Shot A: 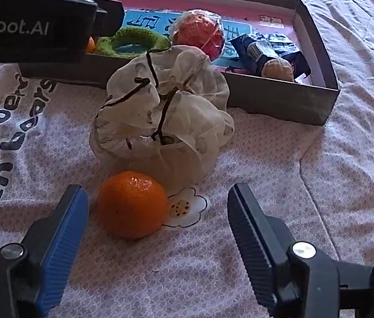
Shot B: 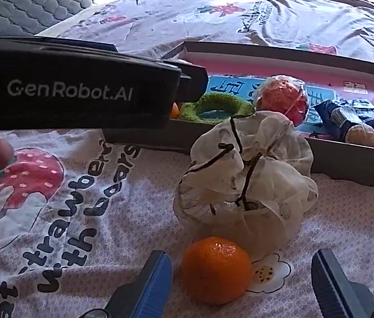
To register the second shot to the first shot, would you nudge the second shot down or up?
Up.
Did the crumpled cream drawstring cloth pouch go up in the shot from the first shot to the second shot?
No.
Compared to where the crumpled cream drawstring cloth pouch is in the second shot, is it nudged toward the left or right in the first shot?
Left.
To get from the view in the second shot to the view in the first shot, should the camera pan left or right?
Right.
